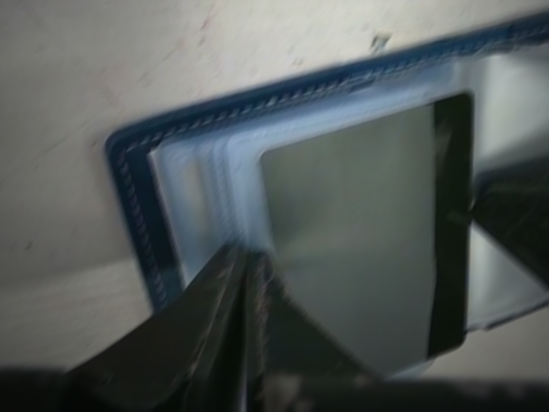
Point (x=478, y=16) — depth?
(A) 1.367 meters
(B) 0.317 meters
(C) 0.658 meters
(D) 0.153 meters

(D) 0.153 meters

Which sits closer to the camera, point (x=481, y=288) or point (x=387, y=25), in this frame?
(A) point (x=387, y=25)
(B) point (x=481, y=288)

(A) point (x=387, y=25)

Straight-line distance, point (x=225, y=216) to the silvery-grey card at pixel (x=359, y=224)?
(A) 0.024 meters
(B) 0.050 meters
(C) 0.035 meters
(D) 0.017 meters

(C) 0.035 meters

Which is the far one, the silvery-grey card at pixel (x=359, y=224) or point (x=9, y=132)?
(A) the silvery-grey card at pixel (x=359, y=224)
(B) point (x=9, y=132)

(A) the silvery-grey card at pixel (x=359, y=224)

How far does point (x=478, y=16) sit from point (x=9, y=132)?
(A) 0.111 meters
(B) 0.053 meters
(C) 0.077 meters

(A) 0.111 meters

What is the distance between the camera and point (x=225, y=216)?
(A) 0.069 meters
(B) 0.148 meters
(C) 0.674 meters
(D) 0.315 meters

(B) 0.148 meters

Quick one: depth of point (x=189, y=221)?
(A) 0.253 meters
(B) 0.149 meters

(B) 0.149 meters

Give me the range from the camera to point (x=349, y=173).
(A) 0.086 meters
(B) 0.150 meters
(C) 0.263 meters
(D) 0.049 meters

(B) 0.150 meters

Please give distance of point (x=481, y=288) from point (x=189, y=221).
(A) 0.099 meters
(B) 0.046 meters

(A) 0.099 meters

